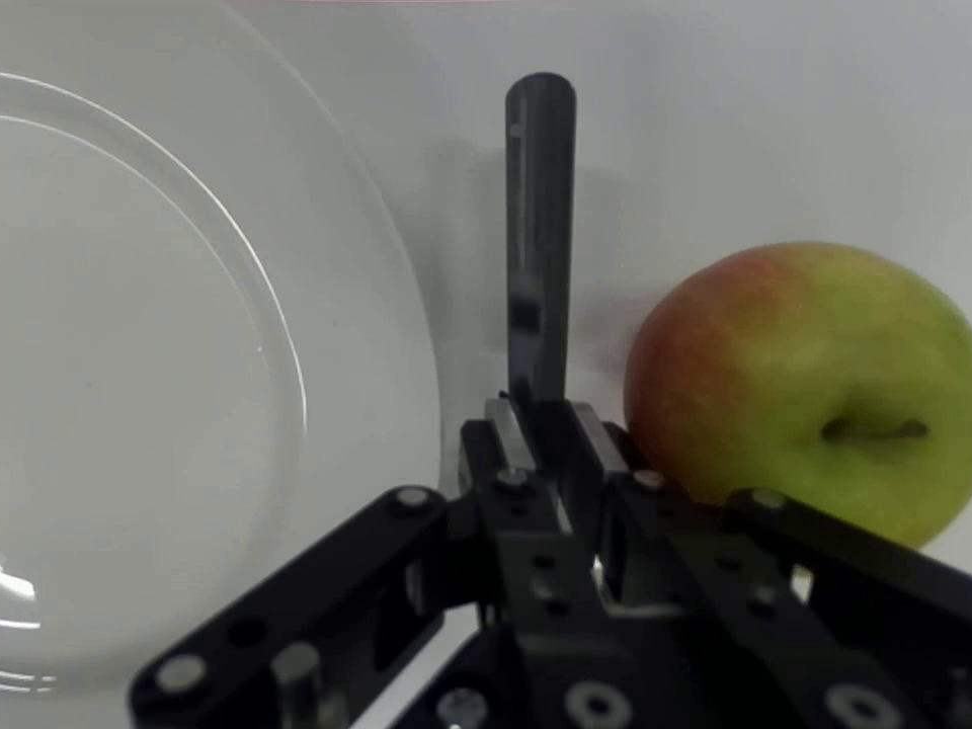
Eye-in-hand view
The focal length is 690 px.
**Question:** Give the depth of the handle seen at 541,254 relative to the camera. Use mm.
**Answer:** Looks like 165 mm.

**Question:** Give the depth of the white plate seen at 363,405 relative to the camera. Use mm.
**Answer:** Looks like 196 mm.

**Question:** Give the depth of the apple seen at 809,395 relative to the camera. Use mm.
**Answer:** Looks like 127 mm.

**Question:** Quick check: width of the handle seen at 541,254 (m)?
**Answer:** I'd say 0.015 m.

